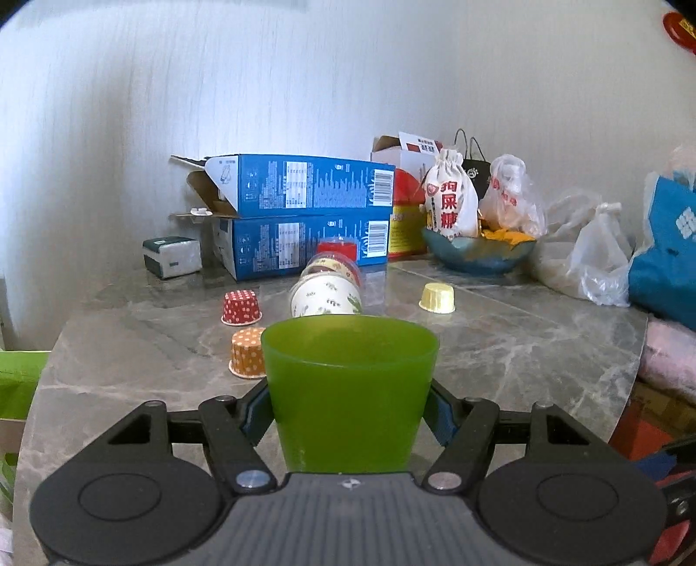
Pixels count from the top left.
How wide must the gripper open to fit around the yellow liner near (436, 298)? 4 cm
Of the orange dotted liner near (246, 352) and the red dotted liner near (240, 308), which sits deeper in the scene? the red dotted liner
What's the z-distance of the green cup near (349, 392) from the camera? 10 cm
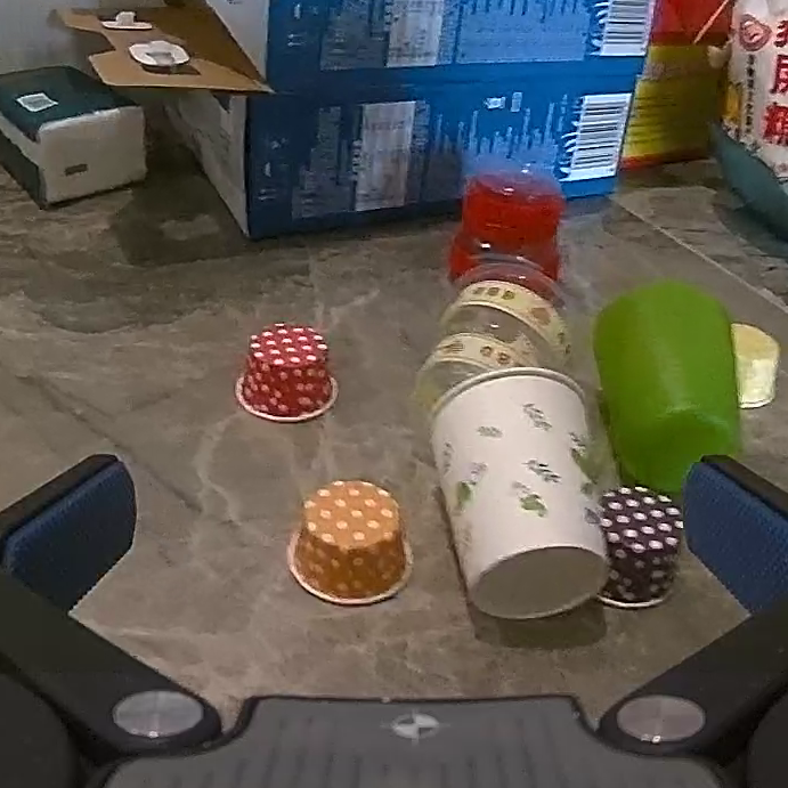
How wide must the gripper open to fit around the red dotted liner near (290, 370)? 5 cm
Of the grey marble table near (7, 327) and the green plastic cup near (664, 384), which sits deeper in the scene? the grey marble table
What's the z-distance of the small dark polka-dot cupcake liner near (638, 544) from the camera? 31 cm
